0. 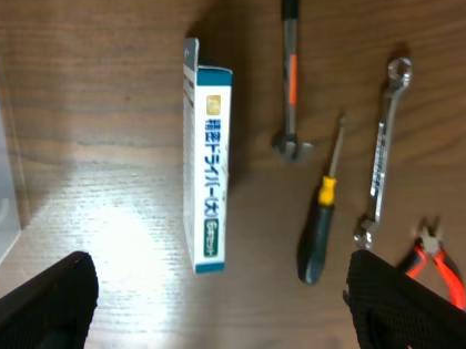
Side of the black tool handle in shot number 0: right.
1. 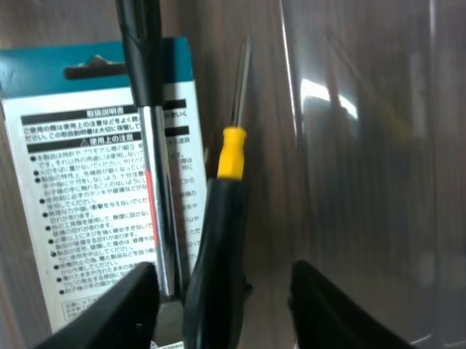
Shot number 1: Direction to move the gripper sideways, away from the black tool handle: right.
